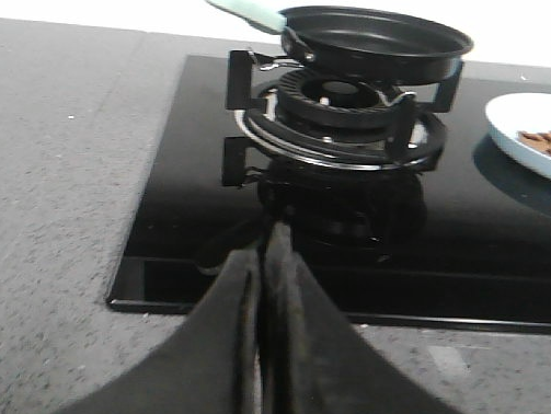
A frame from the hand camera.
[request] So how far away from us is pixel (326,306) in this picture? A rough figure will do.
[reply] Along the camera's viewing axis, pixel (326,306) is 10 centimetres out.
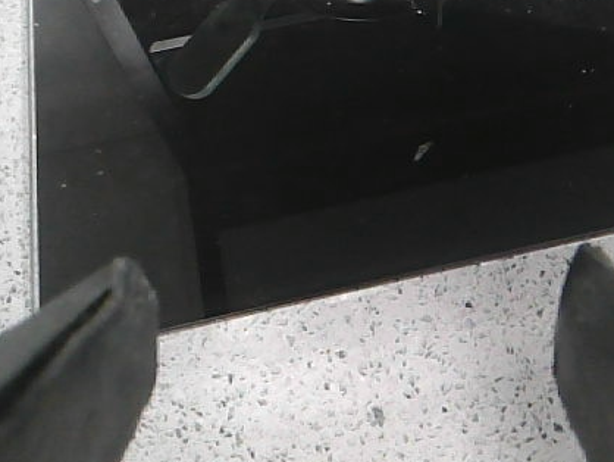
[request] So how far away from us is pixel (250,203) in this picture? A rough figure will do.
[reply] Along the camera's viewing axis, pixel (250,203) is 27 centimetres out.
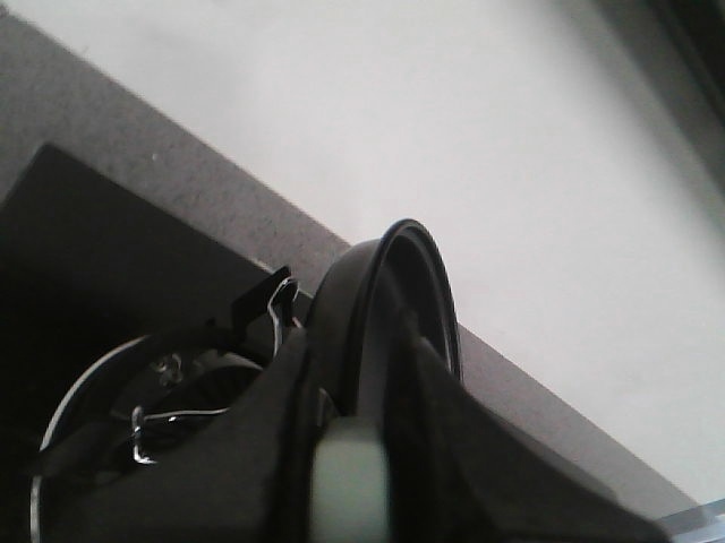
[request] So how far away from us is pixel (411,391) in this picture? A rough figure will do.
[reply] Along the camera's viewing axis, pixel (411,391) is 10 centimetres out.
